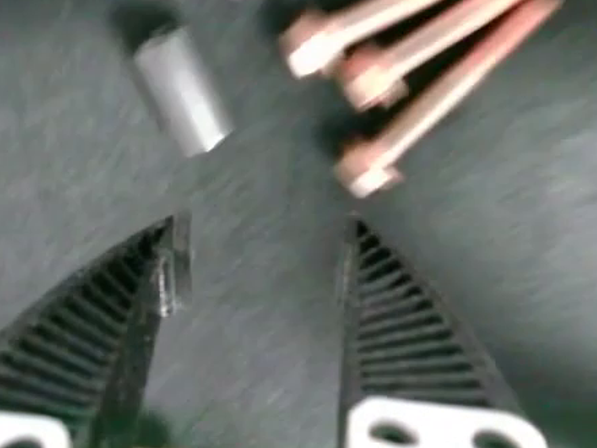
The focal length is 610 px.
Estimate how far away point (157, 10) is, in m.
0.172
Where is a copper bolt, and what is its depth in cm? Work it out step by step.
Location: (366, 168)
Edges: (348, 186), (552, 14)
Span in the image = √((552 − 348)² + (186 − 14)²) = 267 px
Real span ≈ 7.5 cm
Distance from the camera = focal length × real span ÷ span in the image = 610 × 7.5 ÷ 267 = 17.1 cm
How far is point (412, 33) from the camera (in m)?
0.171
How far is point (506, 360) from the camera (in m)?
0.229
